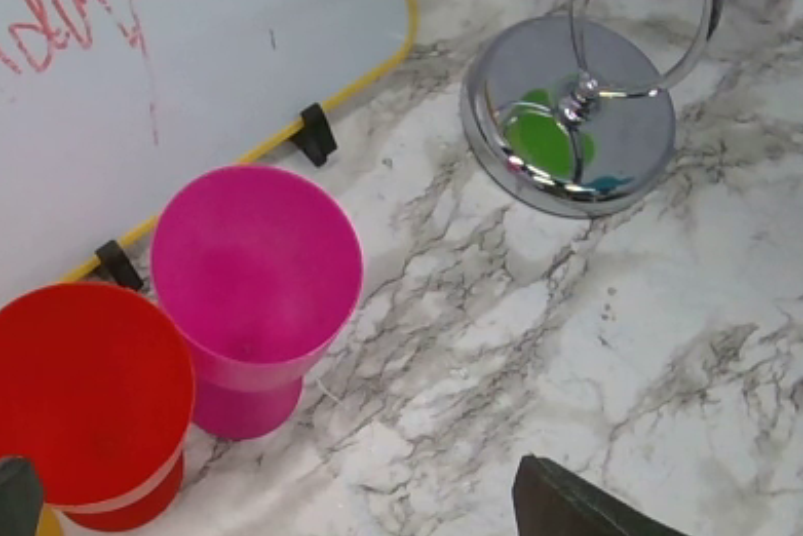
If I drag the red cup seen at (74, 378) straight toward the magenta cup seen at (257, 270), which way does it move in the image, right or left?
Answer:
Right
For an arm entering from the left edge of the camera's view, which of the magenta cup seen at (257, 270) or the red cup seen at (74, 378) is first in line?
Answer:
The red cup
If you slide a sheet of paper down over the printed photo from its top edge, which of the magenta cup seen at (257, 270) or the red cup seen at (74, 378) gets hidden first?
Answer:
The magenta cup
